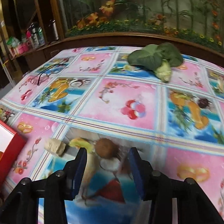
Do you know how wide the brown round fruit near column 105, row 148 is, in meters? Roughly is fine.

The brown round fruit near column 105, row 148: about 0.02 meters.

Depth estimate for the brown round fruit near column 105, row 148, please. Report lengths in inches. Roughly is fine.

About 5 inches from the camera.

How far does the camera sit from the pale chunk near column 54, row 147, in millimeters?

Around 138 millimeters.

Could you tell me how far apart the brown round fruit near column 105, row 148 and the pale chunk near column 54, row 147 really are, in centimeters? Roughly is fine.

I'd say 6 centimeters.

